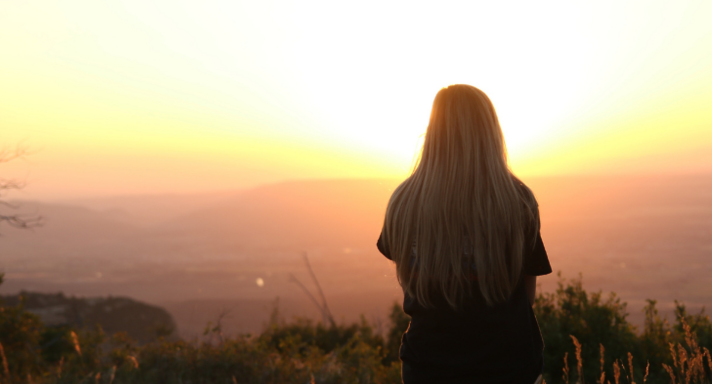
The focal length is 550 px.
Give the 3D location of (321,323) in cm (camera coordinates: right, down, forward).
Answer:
(-67, 259, 1080)

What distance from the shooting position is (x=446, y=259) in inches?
106

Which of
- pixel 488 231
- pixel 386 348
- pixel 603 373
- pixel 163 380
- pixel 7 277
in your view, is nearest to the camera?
pixel 488 231

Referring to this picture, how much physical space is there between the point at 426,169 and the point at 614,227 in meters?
70.0

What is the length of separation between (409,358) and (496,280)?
0.65 metres

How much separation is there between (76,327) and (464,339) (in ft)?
32.5

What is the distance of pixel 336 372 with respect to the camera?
637cm

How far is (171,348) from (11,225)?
15.6 feet

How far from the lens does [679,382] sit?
12.4 ft

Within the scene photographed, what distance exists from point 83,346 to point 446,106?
744 cm

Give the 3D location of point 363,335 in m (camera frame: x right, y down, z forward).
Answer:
(0.15, 2.59, 9.88)

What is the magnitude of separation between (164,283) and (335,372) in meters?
78.9

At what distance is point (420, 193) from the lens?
2867mm

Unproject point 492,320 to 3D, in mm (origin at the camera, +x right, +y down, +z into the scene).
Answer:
(671, 629, 2670)

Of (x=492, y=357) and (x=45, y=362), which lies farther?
(x=45, y=362)

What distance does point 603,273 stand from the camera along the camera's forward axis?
42.2 meters

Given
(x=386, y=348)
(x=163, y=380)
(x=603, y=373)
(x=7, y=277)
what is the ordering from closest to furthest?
(x=603, y=373)
(x=163, y=380)
(x=386, y=348)
(x=7, y=277)

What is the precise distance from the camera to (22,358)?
8959 mm

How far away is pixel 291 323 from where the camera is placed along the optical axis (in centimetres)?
1076

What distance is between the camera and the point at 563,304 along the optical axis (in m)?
6.48

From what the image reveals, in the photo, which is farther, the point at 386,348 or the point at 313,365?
the point at 386,348

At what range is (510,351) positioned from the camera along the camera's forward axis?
2.67 metres

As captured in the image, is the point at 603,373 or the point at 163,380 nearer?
the point at 603,373
